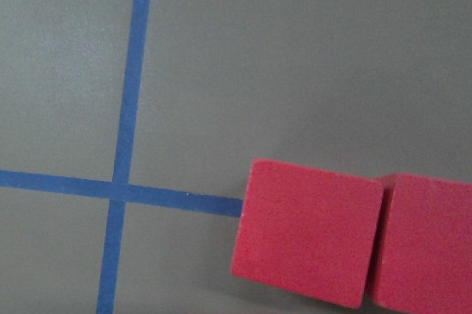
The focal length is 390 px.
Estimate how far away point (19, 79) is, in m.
0.243
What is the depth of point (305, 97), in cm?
20.4
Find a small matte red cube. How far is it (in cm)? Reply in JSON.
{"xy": [422, 263], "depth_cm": 14.4}
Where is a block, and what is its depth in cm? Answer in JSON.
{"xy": [308, 222], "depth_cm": 15.4}
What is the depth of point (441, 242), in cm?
14.3
